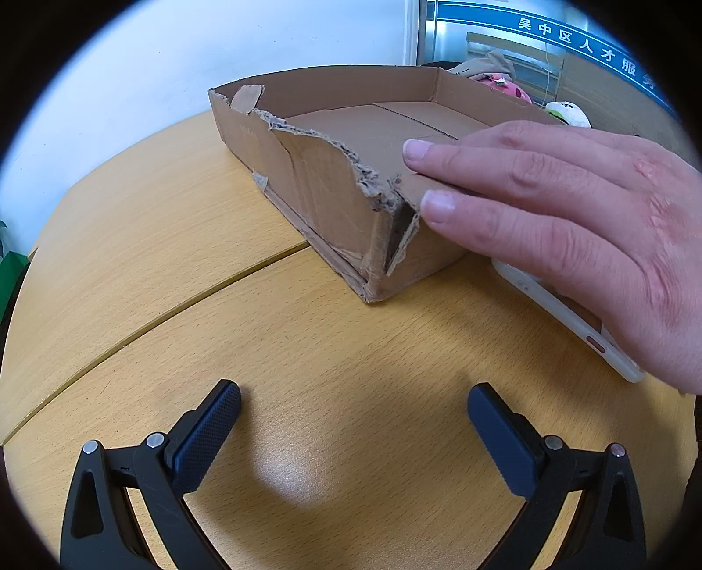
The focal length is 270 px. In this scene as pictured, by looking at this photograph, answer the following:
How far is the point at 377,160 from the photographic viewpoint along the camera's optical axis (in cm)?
23.6

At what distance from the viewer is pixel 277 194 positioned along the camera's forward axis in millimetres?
186

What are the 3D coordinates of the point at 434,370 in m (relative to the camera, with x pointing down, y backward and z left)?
(0.034, -0.127, -0.041)

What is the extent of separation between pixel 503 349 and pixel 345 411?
0.303 feet

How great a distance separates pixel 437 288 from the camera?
0.157 meters

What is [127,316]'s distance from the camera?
5.65 inches

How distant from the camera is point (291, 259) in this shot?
0.564 feet

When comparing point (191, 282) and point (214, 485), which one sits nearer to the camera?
point (214, 485)

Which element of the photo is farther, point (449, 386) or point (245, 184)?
point (245, 184)

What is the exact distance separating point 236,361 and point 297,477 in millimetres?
66

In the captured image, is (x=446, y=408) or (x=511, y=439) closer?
(x=511, y=439)

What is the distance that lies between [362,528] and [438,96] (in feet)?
2.085

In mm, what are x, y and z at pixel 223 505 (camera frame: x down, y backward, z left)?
(92, -85, 57)

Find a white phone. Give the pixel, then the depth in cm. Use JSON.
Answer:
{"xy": [566, 316], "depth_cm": 13.3}

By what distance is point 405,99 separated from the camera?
39.7 centimetres

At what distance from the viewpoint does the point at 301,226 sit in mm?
174

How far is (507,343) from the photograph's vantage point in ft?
0.442

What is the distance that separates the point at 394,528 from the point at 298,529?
0.132 ft

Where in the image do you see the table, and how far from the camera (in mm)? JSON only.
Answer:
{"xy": [175, 246], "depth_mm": 183}
